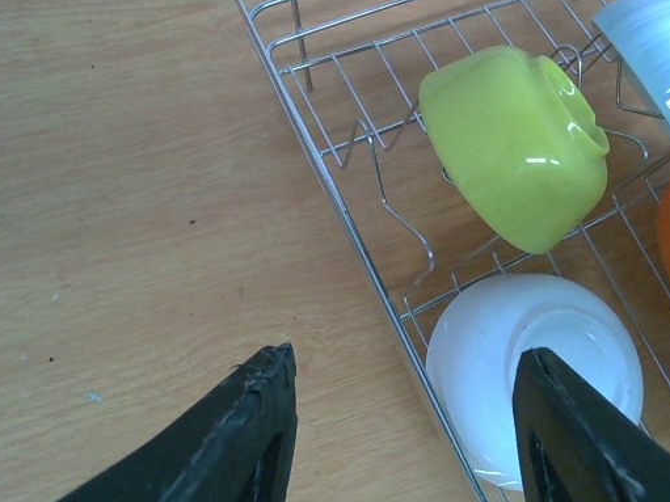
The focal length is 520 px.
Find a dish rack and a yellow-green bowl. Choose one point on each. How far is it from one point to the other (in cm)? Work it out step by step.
Dish rack: at (346, 41), depth ≈ 37.3 cm
Yellow-green bowl: at (521, 146), depth ≈ 22.6 cm
Gap across the image ≈ 12.9 cm
Depth gap = 37.3 - 22.6 = 14.7 cm
Straight-line distance = √(gap across the image² + depth gap²) = √(12.9² + 14.7²) = 19.6 cm
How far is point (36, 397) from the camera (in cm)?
26.7
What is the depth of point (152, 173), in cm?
31.8
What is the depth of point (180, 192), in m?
0.317
